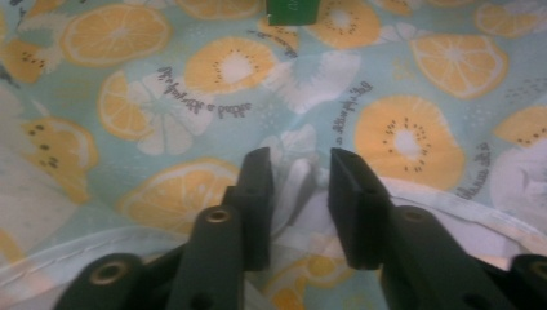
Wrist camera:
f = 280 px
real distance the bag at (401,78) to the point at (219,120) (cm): 9.2
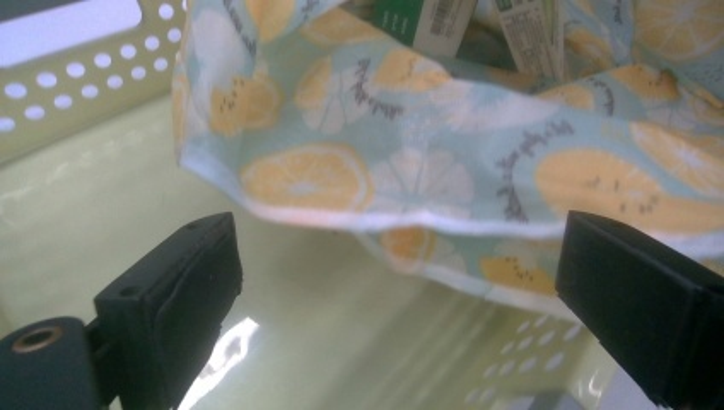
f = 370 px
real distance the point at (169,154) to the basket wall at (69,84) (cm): 6.7
